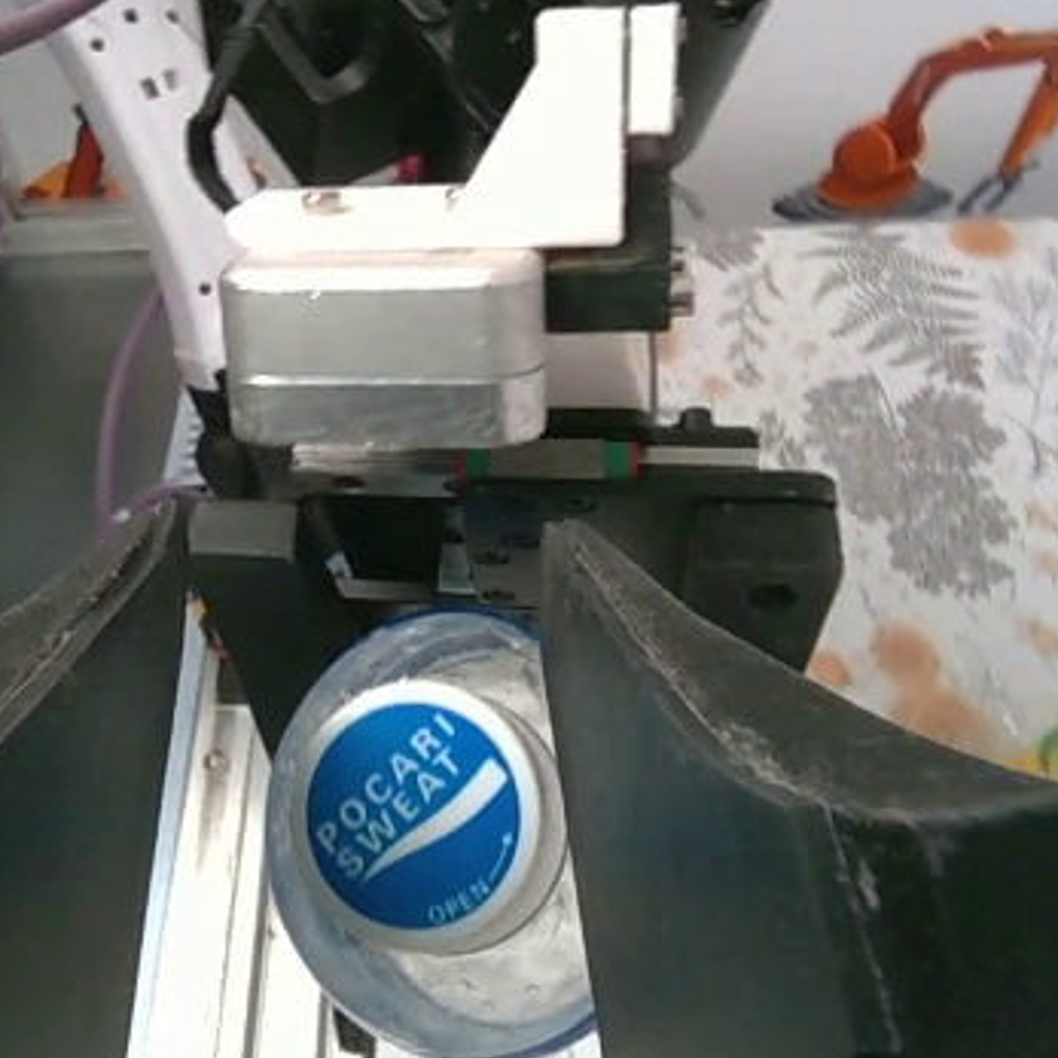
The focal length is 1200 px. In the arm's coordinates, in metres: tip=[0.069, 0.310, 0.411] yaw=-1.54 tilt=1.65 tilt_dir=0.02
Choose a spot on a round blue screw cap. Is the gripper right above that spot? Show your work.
Round blue screw cap: pixel (416, 815)
Where the gripper would land: (379, 687)
Offset right in the image ≈ 0.006 m
Offset up in the image ≈ -0.031 m
Image right, in the arm's axes = (cos(yaw), sin(yaw)) = (cos(-1.54), sin(-1.54)) = (0.031, -1.000)
Image up, in the arm's axes = (-sin(yaw), cos(yaw)) = (1.000, 0.031)
Move = offset right × image right + offset up × image up = 0.006 × (0.031, -1.000) + (-0.031) × (1.000, 0.031) = (-0.031, -0.007) m
New position = tip + move = (0.069, 0.310) + (-0.031, -0.007) = (0.038, 0.303) m
Length of the move = √((-0.031)² + (-0.007)²) = 0.032 m
Lined up (within 0.02 m)? 0.032 ≥ 0.02, so no
